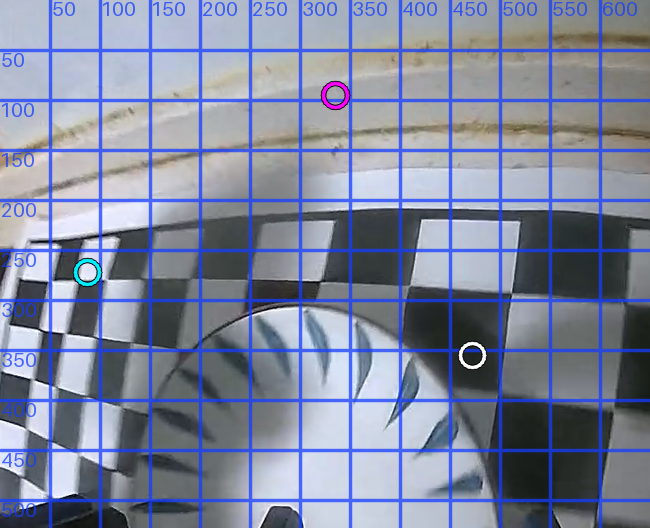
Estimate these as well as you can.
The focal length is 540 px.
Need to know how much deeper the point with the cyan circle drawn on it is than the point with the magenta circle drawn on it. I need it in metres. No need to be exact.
0.13 m more distance.
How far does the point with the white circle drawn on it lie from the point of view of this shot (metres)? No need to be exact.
Maybe 0.19 m.
